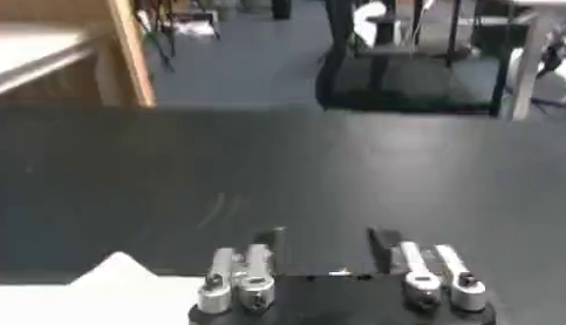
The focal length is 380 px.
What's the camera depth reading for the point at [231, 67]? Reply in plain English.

It's 349.6 cm away.

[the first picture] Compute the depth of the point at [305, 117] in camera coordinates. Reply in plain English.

Roughly 49.5 cm.

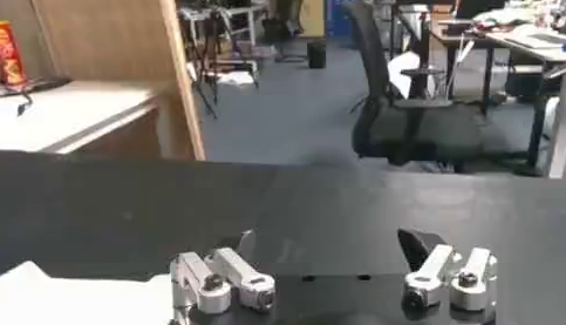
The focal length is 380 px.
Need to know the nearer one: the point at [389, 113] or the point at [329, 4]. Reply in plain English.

The point at [389, 113] is closest.

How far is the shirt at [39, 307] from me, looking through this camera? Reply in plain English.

Depth: 36.7 cm.

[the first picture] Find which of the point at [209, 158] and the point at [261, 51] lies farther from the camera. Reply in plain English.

Farther: the point at [261, 51]

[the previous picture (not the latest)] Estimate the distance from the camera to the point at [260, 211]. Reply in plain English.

Looks like 33.6 cm.

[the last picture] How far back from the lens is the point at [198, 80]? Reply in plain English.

Close to 430.1 cm.

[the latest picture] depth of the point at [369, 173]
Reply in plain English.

Roughly 56.3 cm.

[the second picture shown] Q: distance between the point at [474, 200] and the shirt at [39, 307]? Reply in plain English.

Around 48.4 cm, point to point.

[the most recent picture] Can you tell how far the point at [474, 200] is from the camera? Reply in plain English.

I'd estimate 47.2 cm.

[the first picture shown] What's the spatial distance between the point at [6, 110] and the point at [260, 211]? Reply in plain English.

Around 46.0 cm, point to point.

